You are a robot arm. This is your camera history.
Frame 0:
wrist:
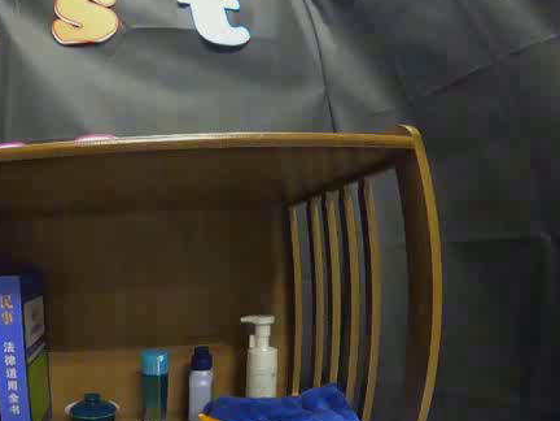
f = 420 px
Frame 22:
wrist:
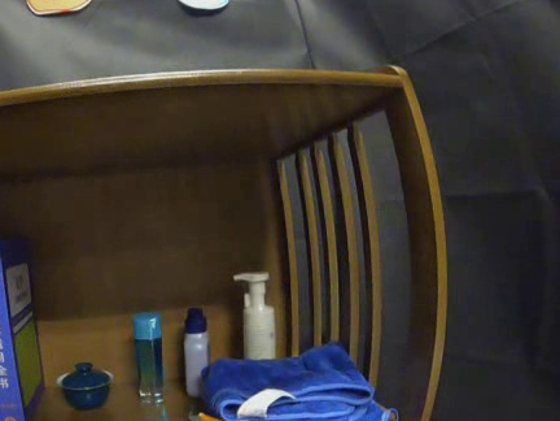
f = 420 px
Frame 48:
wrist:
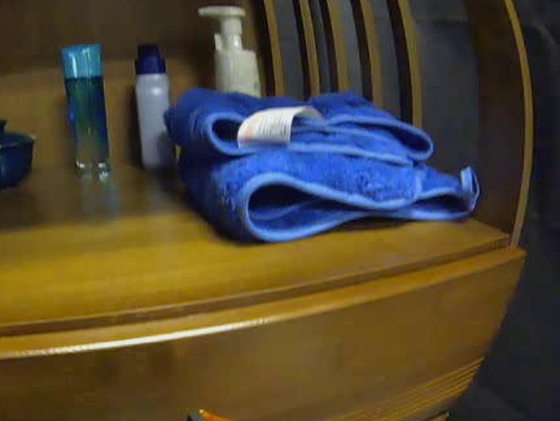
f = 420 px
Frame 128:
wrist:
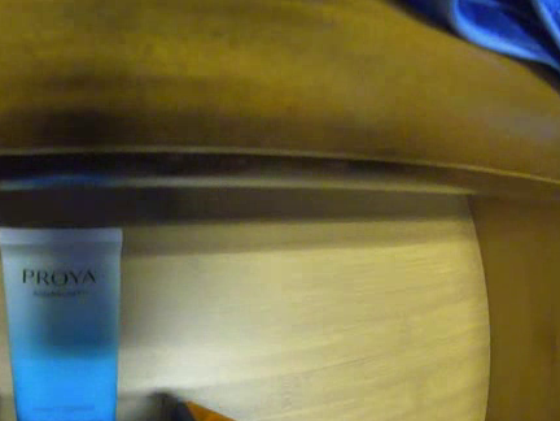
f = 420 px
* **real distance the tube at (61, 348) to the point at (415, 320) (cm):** 19
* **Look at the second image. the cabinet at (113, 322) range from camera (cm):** 60
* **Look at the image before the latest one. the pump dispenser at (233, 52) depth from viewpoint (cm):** 42
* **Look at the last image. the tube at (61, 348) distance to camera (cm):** 11
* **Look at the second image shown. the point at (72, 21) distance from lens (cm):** 93
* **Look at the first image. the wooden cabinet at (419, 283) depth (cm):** 41
